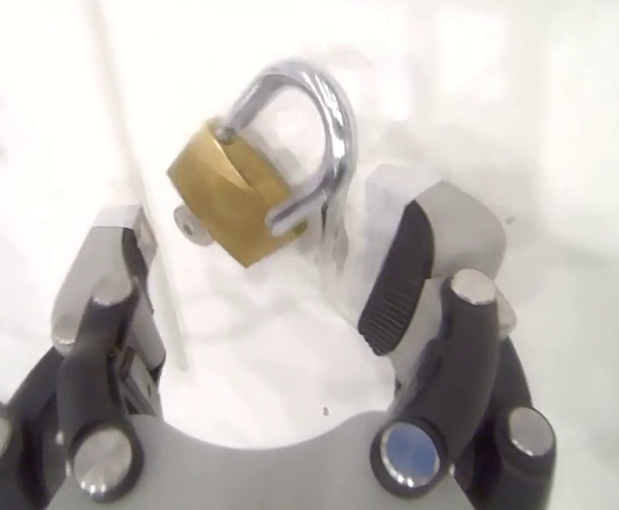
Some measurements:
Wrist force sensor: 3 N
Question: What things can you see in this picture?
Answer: I can see a padlock with a key in it, a pale surface and the two fingers of a gripper.

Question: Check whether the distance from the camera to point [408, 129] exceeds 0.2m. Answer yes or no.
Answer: no

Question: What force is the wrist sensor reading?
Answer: 3 N

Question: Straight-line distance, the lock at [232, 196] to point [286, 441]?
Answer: Approximately 0.121m.

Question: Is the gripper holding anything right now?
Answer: No, the gripper's fingers are open and it isn't holding anything.

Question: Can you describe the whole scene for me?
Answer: A robot gripper with grey and black fingers is open over a bright white surface. A brass-coloured padlock with a silver shackle lies in front of it, with the shackle open and a key in the bottom of the body.

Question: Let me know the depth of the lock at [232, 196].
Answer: 0.126m.

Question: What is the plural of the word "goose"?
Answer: Geese

